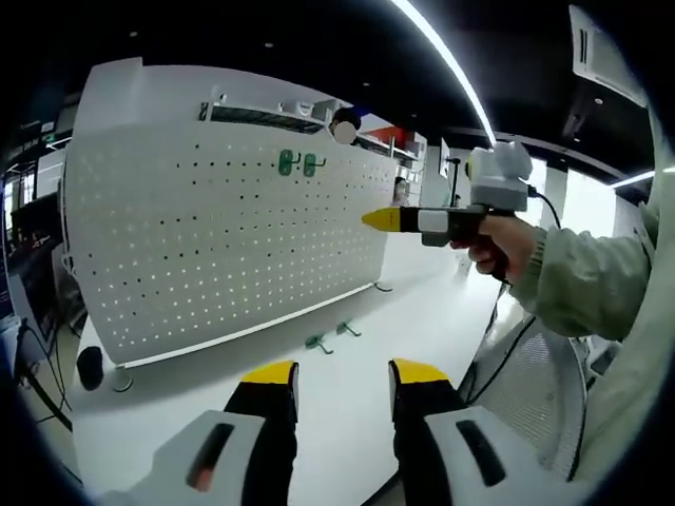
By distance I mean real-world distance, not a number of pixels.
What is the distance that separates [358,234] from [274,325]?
285 mm

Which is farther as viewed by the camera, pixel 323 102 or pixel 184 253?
pixel 323 102

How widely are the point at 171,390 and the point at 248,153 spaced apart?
38.5 cm

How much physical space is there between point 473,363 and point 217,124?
0.609m

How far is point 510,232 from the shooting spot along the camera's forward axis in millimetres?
170

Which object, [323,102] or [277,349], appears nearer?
[277,349]

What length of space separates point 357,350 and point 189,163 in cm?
41.3

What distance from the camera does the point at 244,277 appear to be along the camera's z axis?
35.7 cm

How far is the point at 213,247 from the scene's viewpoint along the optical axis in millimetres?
302

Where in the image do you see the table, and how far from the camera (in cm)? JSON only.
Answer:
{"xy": [211, 380], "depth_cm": 26.6}

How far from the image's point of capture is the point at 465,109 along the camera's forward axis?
3.092m

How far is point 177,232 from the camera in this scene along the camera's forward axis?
0.254m

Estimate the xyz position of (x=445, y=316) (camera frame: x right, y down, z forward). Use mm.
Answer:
(270, 153, 520)

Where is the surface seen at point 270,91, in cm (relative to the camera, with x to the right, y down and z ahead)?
(-97.2, -229.3, 233.1)

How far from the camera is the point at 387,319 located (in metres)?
0.493

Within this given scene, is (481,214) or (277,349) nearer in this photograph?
(481,214)

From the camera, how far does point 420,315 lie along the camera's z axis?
1.701 feet

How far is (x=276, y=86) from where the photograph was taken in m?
2.364
